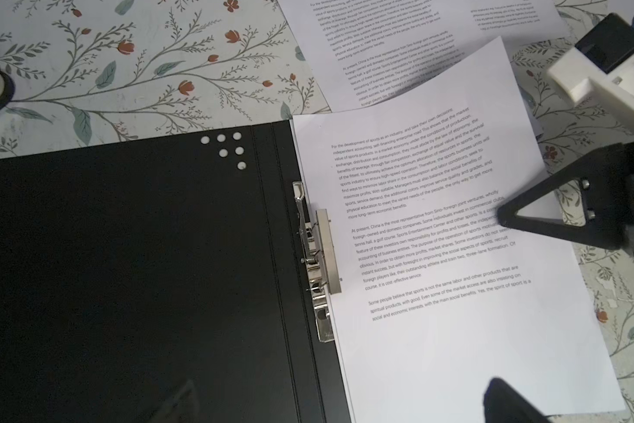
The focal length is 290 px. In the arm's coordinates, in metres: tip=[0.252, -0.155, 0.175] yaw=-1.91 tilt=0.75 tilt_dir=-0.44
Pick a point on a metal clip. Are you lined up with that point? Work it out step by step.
Metal clip: pixel (320, 255)
Spot straight below the gripper: (317, 349)
Error right in the image ≈ 0.001 m
Error up in the image ≈ 0.073 m
Image right, in the arm's axes = (cos(yaw), sin(yaw)) = (cos(-1.91), sin(-1.91)) = (-0.333, -0.943)
Image up, in the arm's axes = (-sin(yaw), cos(yaw)) = (0.943, -0.333)
Move = error right × image right + error up × image up = 0.001 × (-0.333, -0.943) + 0.073 × (0.943, -0.333) = (0.069, -0.025) m
Goal = tip + move = (0.252, -0.155) + (0.069, -0.025) = (0.321, -0.180) m
Length of the move = √(0.069² + (-0.025)²) = 0.073 m
Lined up (within 0.02 m)? 0.073 ≥ 0.02, so no
